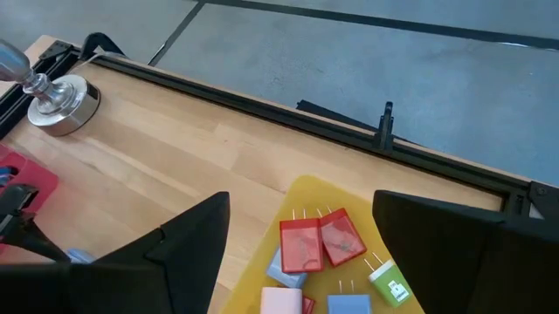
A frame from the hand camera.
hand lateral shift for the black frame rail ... 26.5 cm to the right
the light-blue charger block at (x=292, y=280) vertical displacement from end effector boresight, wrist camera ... 18.4 cm down
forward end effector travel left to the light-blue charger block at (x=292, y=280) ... 14.9 cm
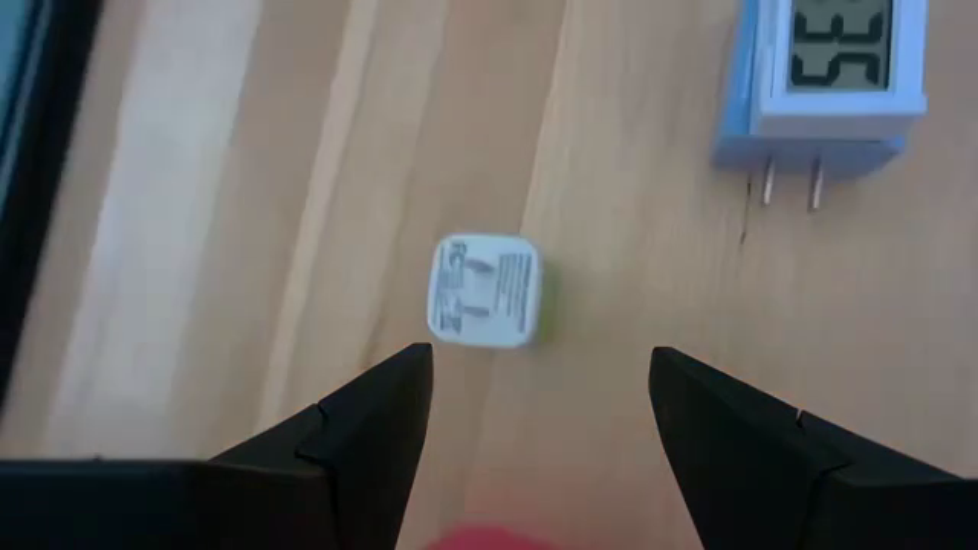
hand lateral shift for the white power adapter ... 1.2 cm to the left
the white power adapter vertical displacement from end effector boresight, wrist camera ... 1.0 cm up
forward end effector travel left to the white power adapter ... 3.8 cm
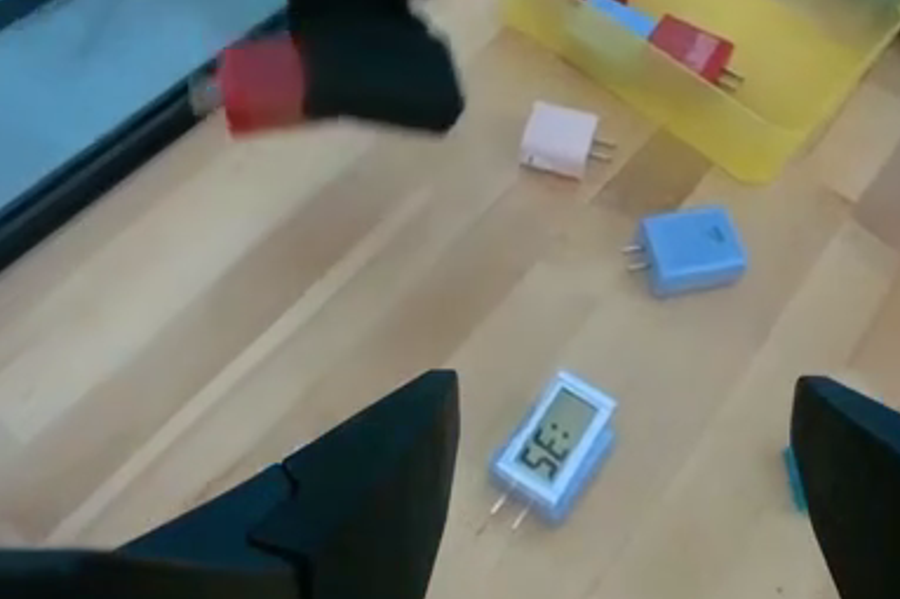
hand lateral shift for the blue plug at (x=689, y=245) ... 7.1 cm to the right
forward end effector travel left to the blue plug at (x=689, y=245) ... 34.0 cm
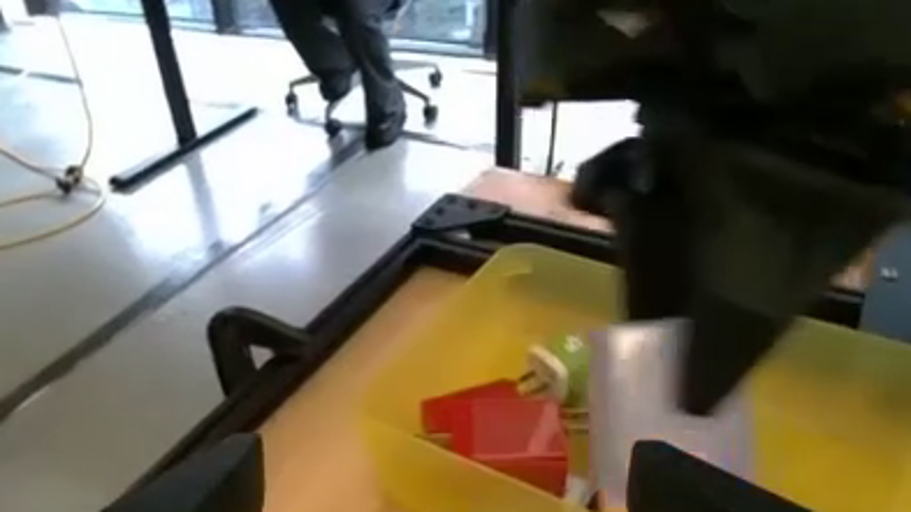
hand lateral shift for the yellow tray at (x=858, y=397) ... 25.9 cm to the right
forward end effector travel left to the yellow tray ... 28.2 cm
